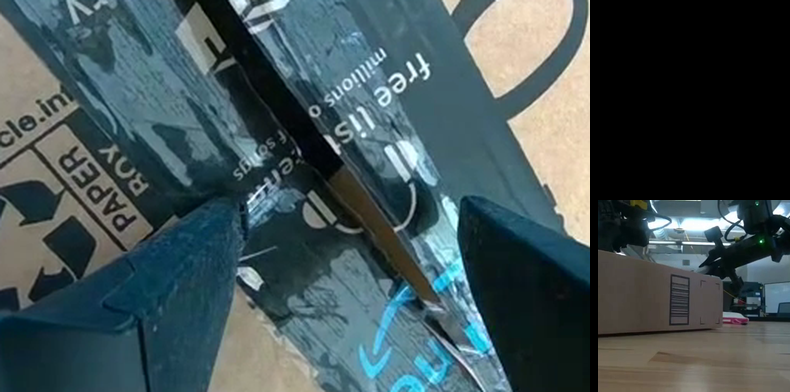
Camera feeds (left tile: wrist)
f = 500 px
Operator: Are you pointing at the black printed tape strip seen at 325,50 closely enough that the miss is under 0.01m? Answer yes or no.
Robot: no
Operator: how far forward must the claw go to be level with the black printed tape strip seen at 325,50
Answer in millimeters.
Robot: Around 7mm to go.
